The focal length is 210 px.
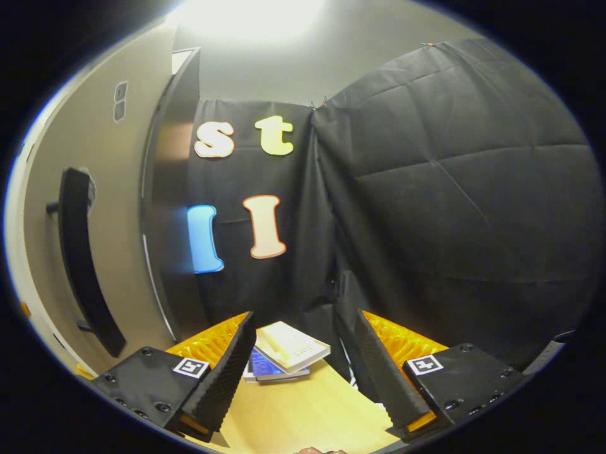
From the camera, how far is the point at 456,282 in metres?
0.402

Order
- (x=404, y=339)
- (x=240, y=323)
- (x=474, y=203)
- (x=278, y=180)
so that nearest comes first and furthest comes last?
1. (x=404, y=339)
2. (x=240, y=323)
3. (x=474, y=203)
4. (x=278, y=180)

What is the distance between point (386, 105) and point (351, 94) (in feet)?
0.953

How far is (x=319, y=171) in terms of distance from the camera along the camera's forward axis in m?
0.965

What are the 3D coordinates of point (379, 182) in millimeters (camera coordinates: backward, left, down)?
(-630, -261, -173)

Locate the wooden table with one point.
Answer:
(303,417)

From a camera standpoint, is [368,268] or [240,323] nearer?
[240,323]

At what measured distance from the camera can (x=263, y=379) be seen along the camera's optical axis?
1.306ft

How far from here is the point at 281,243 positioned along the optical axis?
87.6 cm

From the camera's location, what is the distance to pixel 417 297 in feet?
1.697

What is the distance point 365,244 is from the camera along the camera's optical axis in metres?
0.724

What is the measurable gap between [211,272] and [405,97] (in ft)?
3.426

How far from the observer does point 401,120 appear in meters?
0.527

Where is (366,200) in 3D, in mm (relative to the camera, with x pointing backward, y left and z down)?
(-700, -233, -110)

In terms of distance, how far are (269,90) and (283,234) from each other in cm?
104.0

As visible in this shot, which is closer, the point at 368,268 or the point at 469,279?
the point at 469,279

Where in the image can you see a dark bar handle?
(81, 265)

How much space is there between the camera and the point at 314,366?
0.505m

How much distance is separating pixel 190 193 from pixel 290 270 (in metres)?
0.579
